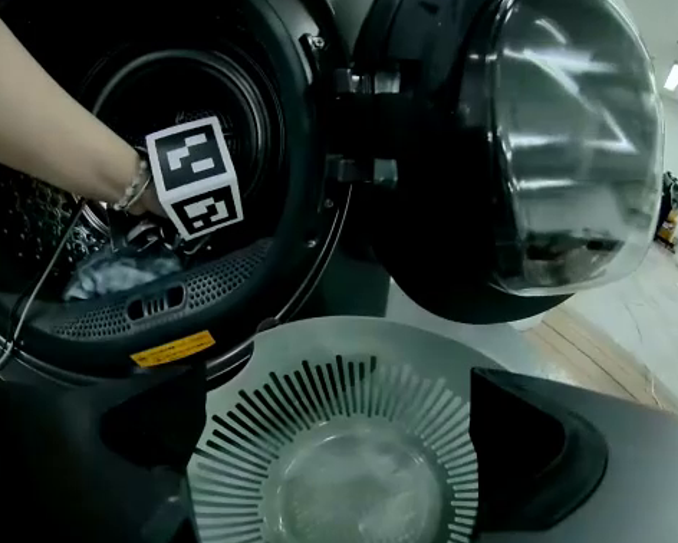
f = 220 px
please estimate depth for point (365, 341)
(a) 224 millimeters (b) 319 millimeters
a
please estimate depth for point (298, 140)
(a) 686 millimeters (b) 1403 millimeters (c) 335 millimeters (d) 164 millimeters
d
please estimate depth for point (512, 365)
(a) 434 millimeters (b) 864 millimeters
a
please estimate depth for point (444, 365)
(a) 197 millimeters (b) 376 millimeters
a
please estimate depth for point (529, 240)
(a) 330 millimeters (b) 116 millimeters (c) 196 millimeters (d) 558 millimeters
b
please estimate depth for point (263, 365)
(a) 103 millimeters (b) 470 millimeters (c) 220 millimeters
c
